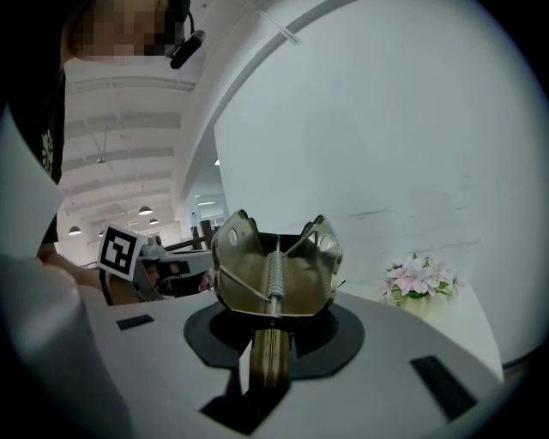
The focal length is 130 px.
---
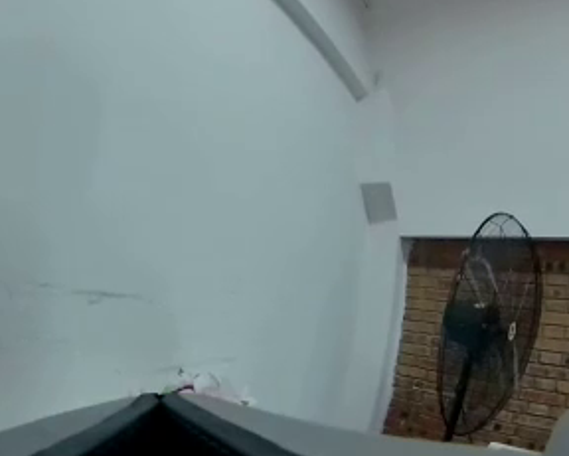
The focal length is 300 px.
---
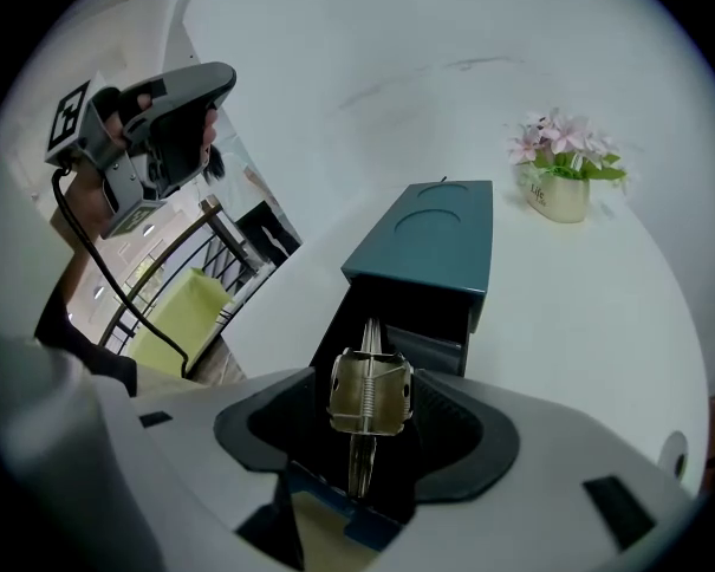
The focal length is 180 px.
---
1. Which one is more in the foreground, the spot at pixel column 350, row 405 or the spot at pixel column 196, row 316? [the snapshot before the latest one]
spot at pixel column 196, row 316
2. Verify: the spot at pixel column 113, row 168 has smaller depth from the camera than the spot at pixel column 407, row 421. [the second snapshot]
yes
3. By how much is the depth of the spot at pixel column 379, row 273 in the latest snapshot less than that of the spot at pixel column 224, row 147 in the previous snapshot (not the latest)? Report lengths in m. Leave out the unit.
0.546
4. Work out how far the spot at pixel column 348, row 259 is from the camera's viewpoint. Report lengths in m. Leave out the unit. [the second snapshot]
1.443
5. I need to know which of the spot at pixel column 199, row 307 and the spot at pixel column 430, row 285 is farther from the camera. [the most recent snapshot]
spot at pixel column 199, row 307
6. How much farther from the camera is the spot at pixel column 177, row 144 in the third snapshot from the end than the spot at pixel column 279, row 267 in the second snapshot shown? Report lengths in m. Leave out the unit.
1.612
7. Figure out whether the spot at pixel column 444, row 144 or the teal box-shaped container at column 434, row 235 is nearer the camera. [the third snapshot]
teal box-shaped container at column 434, row 235
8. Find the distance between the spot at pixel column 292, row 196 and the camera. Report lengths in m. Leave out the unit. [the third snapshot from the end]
0.606
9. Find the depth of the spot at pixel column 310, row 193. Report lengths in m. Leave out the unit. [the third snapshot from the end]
0.541
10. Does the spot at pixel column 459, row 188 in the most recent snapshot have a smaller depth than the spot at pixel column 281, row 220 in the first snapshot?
yes
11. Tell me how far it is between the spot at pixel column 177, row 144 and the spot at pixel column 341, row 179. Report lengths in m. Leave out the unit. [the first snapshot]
3.865
